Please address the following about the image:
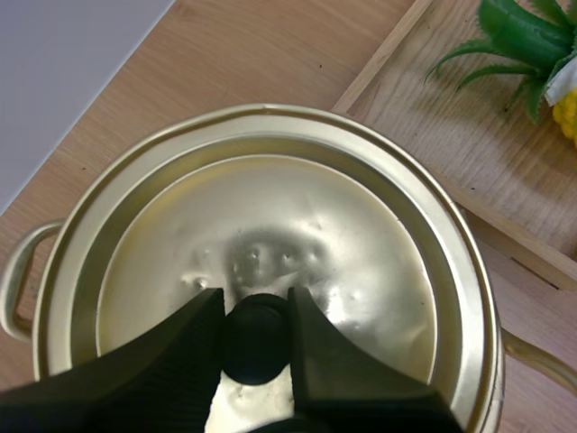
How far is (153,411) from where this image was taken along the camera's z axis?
72 millimetres

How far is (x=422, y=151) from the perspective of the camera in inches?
8.02

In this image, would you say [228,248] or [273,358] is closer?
[273,358]

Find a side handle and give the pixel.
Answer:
[18, 271]

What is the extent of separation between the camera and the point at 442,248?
131 millimetres

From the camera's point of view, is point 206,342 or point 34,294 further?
point 34,294

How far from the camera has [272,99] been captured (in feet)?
0.746

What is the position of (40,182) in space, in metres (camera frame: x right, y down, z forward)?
(-0.172, -0.021, 0.235)

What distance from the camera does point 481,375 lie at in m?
0.124

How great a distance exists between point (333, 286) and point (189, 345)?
64mm

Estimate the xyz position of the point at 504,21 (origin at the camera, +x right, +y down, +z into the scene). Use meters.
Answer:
(0.093, -0.085, 0.153)

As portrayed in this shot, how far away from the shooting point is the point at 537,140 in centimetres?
19.7

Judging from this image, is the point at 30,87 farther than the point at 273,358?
Yes

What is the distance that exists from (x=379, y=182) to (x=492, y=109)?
0.116 m

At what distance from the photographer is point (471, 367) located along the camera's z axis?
4.95 inches

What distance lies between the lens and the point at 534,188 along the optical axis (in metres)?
0.193

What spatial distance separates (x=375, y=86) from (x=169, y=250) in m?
0.152

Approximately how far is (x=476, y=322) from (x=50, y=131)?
0.275m
